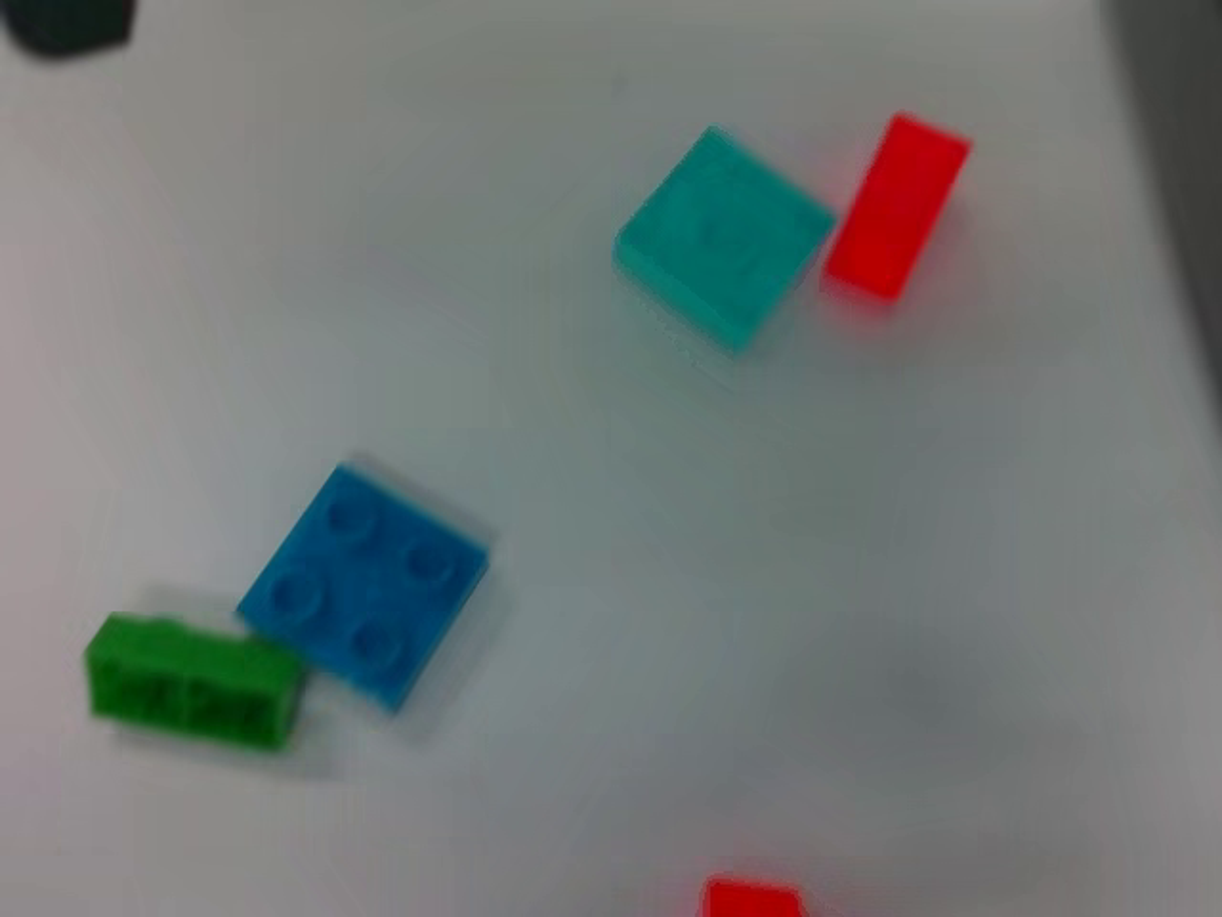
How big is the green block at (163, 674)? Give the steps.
Physical size ≈ 3.3 cm
Opposite edges: (84, 658), (297, 703)
Size in the image = sqrt((297 - 84)^2 + (703 - 658)^2) = 218 px
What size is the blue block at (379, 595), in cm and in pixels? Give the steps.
Physical size ≈ 3.1 cm
Opposite edges: (285, 539), (444, 634)
Size in the image = sqrt((444 - 285)^2 + (634 - 539)^2) = 185 px
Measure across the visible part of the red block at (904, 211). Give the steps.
Physical size ≈ 1.5 cm
Opposite edges: (860, 191), (933, 225)
Size in the image = sqrt((933 - 860)^2 + (225 - 191)^2) = 81 px
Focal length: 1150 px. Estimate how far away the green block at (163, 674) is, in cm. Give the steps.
Distance = focal length * physical size / size in the image = 1150 * 3.3 / 218 = 17.4 cm
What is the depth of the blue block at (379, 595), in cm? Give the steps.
Distance = focal length * physical size / size in the image = 1150 * 3.1 / 185 = 19.3 cm
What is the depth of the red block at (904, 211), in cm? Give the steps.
Distance = focal length * physical size / size in the image = 1150 * 1.5 / 81 = 21.3 cm
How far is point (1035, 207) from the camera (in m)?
0.24
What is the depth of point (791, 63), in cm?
24.6
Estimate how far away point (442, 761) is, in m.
0.20
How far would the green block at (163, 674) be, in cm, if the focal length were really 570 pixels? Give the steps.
Distance = focal length * physical size / size in the image = 570 * 3.3 / 218 = 8.6 cm
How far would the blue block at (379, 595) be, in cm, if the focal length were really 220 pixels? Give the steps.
Distance = focal length * physical size / size in the image = 220 * 3.1 / 185 = 3.7 cm
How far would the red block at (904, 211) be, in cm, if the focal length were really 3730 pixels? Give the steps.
Distance = focal length * physical size / size in the image = 3730 * 1.5 / 81 = 69.1 cm
